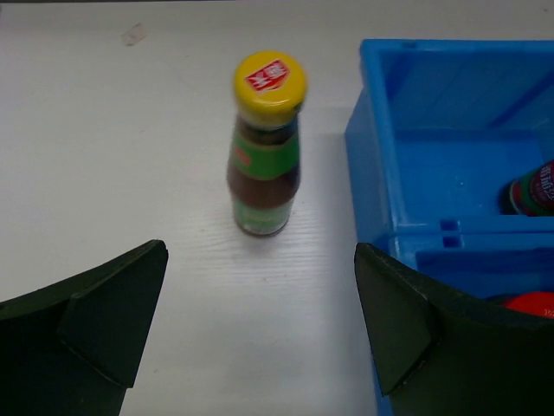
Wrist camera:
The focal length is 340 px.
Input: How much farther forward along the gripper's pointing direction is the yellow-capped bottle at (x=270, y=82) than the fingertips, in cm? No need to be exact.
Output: 5 cm
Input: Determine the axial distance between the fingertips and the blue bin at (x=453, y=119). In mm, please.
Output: 208 mm
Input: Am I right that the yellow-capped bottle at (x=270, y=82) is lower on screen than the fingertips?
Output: no
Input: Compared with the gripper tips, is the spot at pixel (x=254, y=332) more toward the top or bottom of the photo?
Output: bottom
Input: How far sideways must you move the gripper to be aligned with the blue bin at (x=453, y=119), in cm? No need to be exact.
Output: 19 cm to the right
